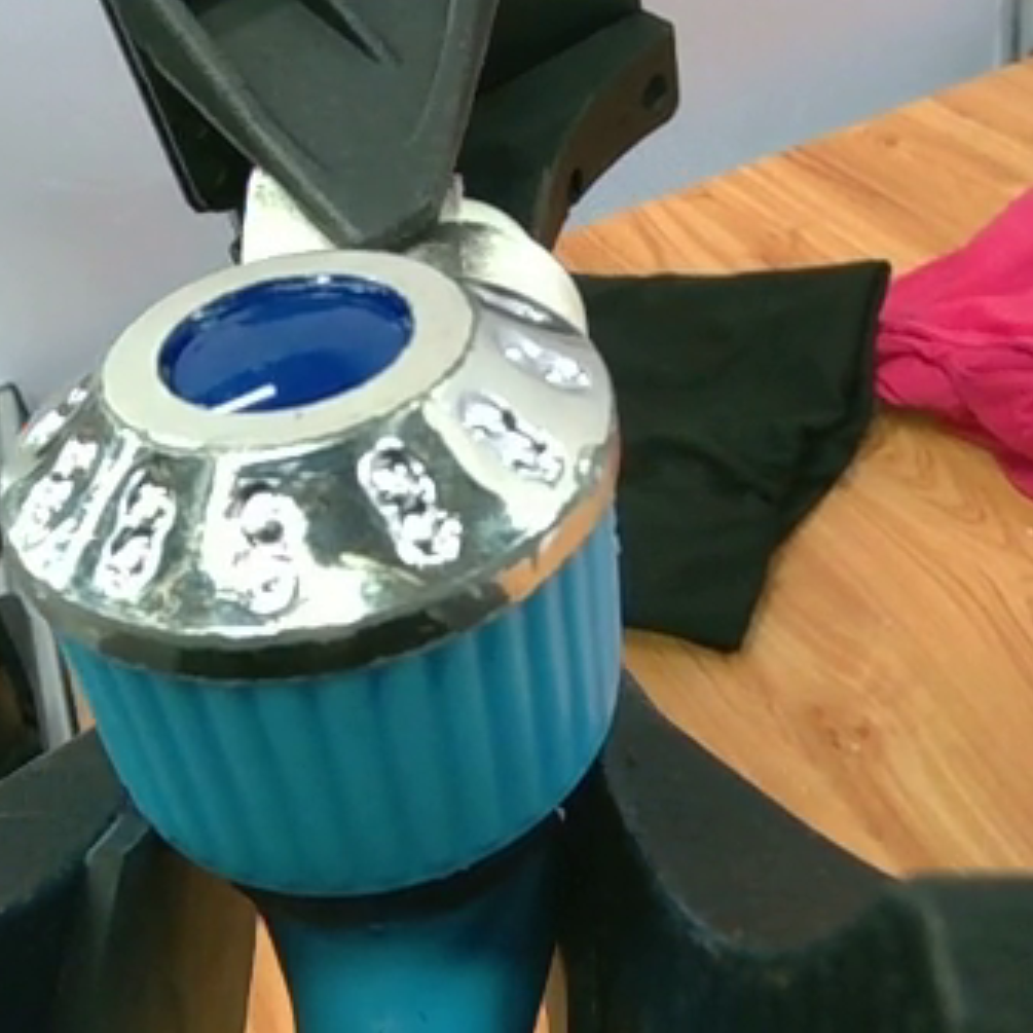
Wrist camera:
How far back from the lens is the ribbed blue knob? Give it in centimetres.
around 7.2 centimeters

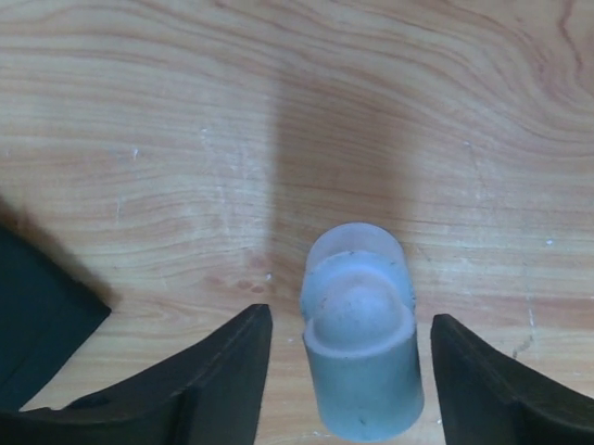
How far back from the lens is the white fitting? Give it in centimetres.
around 13.2 centimeters

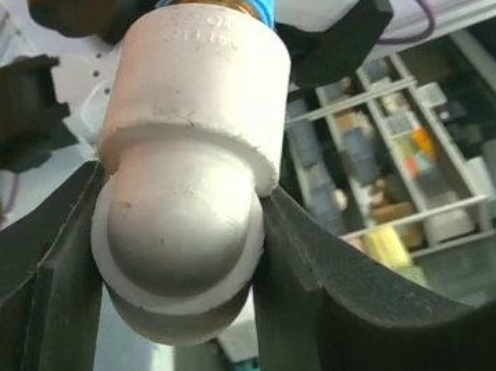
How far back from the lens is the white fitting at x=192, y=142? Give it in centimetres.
around 11.2 centimeters

